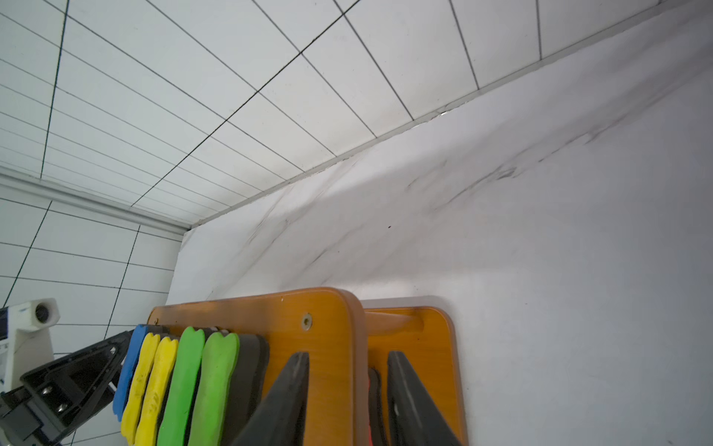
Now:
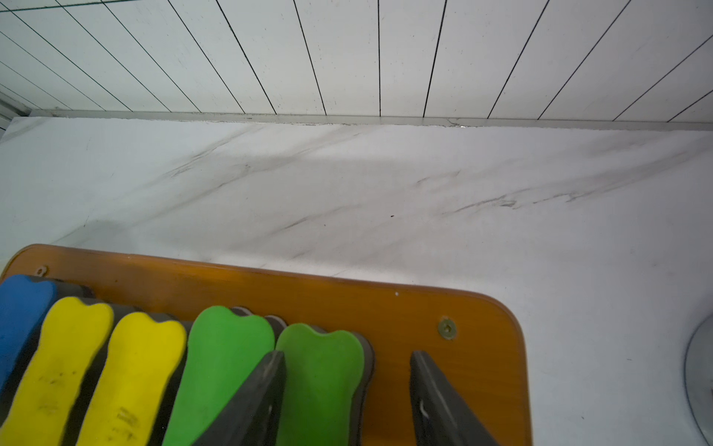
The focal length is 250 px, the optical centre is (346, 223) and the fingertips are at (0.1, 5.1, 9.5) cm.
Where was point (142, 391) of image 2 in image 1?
[161, 382]
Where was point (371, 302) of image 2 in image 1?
[269, 309]
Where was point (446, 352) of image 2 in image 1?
[305, 342]
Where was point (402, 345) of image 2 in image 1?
[284, 340]
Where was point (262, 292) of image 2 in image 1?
[224, 314]
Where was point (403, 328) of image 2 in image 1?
[284, 326]
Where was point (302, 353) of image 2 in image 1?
[213, 351]
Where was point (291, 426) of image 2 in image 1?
[202, 401]
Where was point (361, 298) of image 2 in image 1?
[264, 308]
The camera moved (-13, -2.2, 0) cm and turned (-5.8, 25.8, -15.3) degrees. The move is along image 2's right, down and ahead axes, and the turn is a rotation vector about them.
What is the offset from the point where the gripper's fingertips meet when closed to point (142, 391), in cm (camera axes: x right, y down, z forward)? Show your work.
Match in image 1: (161, 382)
Lens distortion: small
Without the rotation = (161, 382) rotated by (5.8, -25.8, 15.3) degrees = (-174, 343)
Disparity in x = -174 − 142 = -316 px
Pixels from centre = -174 − 346 = -520 px
Depth = (focal length × move right − pixels from centre × move ahead) / disparity = (250 × (-13) − (-520) × 0) / (-316) = (-3250 − 0) / (-316) = -3250 / (-316) = 10.3 cm
Right of the camera ≈ -8.5 cm
Down from the camera ≈ 6.5 cm
Offset = (right, down, depth) − fingertips = (-8.5, 6.5, 10.3) − (0.1, 5.1, 9.5) = (-8.6, 1.4, 0.8) cm
Would closing now pinch that exact spot? no
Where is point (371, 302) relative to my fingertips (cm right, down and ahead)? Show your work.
Match in image 1: (269, 309)
Lens distortion: small
Without the rotation = (269, 309) rotated by (5.8, -25.8, 15.3) degrees = (94, 256)
Disparity in x = 94 − 371 = -277 px
Pixels from centre = 94 − 346 = -252 px
Depth = (focal length × move right − pixels from centre × move ahead) / disparity = (250 × (-13) − (-252) × 0) / (-277) = (-3250 − 0) / (-277) = -3250 / (-277) = 11.7 cm
Right of the camera ≈ 1.2 cm
Down from the camera ≈ 3.5 cm
Offset = (right, down, depth) − fingertips = (1.2, 3.5, 11.7) − (0.1, 5.1, 9.5) = (1.1, -1.6, 2.2) cm
Would closing now pinch that exact spot? no
